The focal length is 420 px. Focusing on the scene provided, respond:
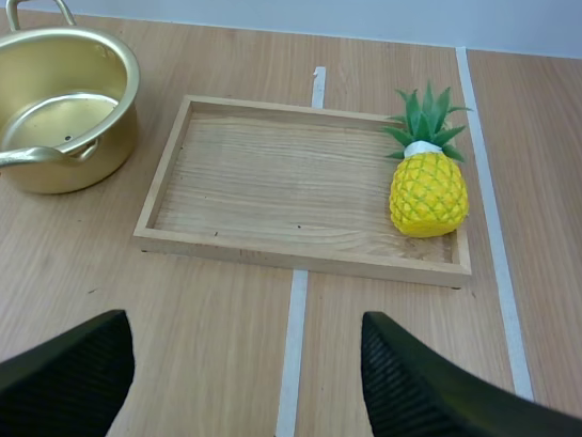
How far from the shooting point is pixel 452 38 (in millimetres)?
483

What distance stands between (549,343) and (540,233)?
0.098 metres

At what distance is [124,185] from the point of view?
0.375 metres

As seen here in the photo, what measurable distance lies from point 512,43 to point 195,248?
1.417ft

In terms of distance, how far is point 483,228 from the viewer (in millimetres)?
358

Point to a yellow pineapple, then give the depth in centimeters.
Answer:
[428,182], 30.3 centimeters

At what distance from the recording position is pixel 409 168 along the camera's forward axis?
0.317m

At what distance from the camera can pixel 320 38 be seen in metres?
0.492

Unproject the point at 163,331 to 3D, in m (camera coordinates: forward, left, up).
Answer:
(0.305, 0.094, -0.084)

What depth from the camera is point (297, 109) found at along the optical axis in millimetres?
396

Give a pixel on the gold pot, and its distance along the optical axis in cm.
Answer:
(43, 107), 40.9 cm

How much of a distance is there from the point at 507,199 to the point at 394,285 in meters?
0.144

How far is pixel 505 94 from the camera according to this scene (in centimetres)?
44.9

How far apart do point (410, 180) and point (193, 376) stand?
21.2 cm

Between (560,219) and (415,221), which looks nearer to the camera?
(415,221)

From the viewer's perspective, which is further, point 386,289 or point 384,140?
point 384,140

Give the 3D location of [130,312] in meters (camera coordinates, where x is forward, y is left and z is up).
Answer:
(0.313, 0.121, -0.071)

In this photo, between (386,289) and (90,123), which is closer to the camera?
(386,289)

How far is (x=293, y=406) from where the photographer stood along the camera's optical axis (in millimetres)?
281

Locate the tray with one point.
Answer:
[270, 186]
